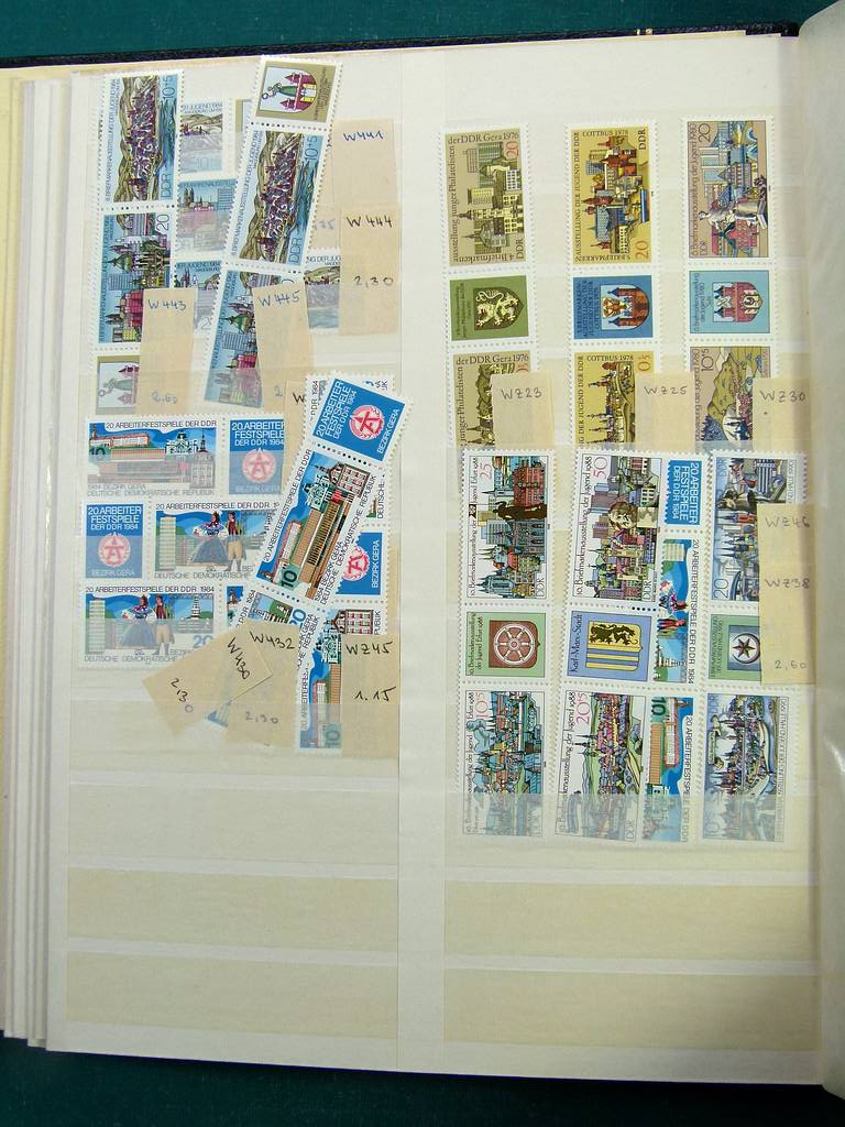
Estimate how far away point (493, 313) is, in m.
0.304
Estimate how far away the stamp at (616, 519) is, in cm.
29.8
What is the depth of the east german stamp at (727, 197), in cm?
30.5
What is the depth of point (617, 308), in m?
0.302
